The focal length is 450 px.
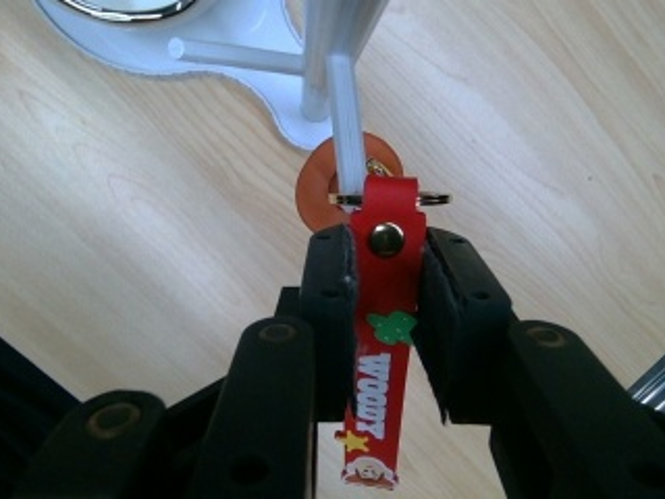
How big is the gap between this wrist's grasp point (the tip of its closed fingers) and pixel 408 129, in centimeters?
23.3

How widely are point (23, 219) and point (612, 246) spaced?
0.435 m

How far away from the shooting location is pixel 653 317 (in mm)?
358

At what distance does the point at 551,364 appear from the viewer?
0.212 ft

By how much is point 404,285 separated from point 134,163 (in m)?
0.273

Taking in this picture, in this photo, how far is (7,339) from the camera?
0.332 meters

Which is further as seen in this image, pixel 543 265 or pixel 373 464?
pixel 543 265

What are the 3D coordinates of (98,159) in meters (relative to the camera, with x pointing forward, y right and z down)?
(0.314, -0.160, -0.062)

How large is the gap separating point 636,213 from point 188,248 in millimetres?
343

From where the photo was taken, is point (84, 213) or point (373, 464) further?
point (84, 213)

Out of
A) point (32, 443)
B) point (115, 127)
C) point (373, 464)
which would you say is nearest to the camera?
point (373, 464)

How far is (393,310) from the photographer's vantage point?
10.1 cm

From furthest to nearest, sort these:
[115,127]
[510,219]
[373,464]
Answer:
[510,219] → [115,127] → [373,464]

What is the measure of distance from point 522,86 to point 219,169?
0.226 m

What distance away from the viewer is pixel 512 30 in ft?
1.034

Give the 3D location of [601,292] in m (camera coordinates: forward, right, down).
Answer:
(0.352, 0.215, 0.034)

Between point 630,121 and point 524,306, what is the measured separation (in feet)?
0.528

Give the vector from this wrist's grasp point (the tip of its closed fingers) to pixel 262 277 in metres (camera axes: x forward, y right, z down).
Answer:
(0.220, -0.063, 0.014)

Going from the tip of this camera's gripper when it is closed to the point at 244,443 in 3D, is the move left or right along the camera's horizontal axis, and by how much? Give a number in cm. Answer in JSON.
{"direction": "left", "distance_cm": 2.3}

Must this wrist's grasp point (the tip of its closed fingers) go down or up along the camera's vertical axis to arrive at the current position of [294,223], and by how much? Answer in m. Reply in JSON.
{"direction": "up", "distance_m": 0.025}

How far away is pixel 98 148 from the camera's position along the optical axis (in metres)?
0.313

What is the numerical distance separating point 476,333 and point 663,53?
0.368 m

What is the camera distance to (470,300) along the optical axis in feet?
0.243

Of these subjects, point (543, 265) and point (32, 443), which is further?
point (32, 443)

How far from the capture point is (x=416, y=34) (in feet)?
1.027

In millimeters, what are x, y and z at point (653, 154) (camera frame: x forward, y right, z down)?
(337, 247, -73)

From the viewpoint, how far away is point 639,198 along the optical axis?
34.2cm
